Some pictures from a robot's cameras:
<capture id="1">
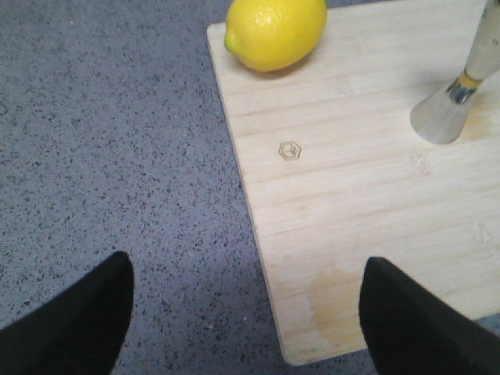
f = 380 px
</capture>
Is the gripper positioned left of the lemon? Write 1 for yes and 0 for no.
1

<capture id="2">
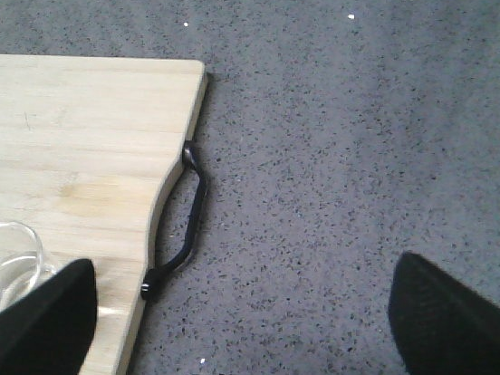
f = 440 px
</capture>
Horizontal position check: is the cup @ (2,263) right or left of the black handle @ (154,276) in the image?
left

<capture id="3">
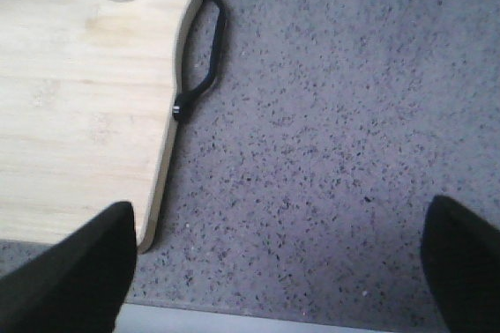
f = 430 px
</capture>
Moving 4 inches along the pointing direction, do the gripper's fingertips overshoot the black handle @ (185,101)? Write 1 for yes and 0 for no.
0

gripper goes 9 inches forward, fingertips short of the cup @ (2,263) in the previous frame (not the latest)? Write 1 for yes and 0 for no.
0

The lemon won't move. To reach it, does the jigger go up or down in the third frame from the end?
up

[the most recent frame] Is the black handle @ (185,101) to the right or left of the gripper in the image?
left

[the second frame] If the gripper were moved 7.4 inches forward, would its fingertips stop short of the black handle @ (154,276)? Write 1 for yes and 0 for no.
0

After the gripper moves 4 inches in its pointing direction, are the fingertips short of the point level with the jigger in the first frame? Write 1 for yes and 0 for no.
1

